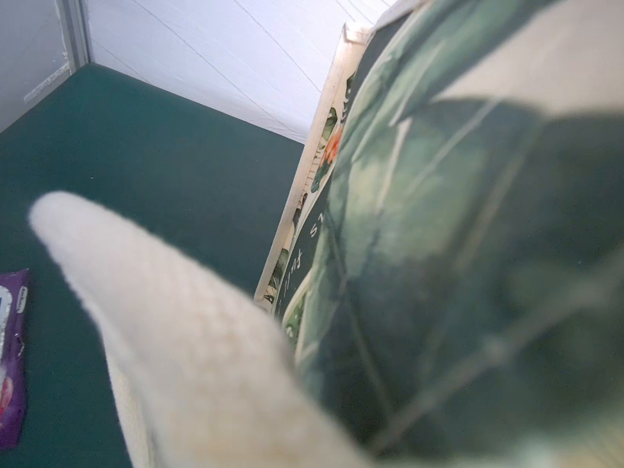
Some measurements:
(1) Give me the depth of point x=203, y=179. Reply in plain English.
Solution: Point x=203, y=179 is at a depth of 41.0 centimetres.
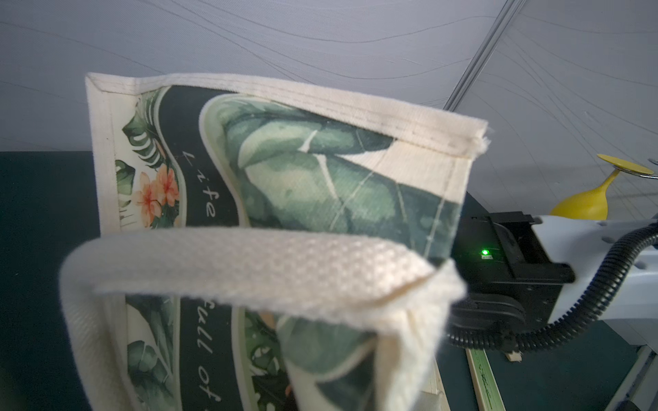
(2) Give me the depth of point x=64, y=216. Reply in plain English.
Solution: Point x=64, y=216 is at a depth of 37.1 centimetres.
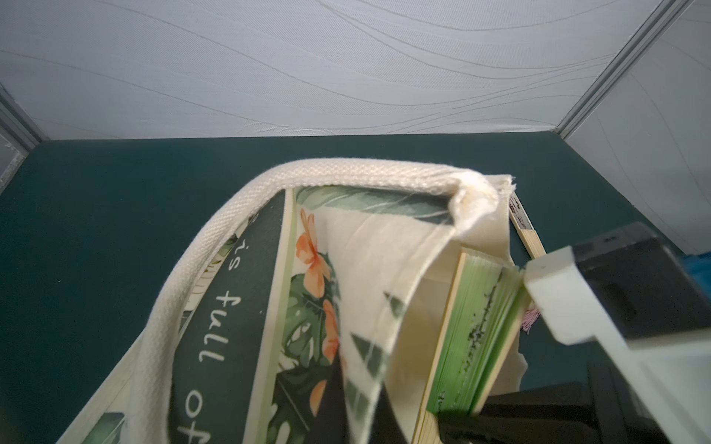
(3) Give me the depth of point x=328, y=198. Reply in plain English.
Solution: Point x=328, y=198 is at a depth of 10.7 centimetres.
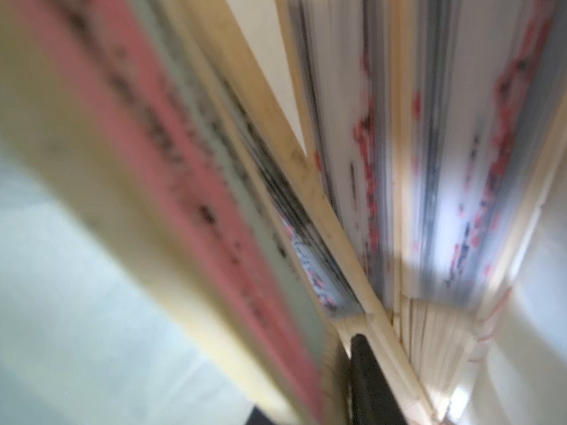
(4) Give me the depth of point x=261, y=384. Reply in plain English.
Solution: Point x=261, y=384 is at a depth of 6.6 centimetres.
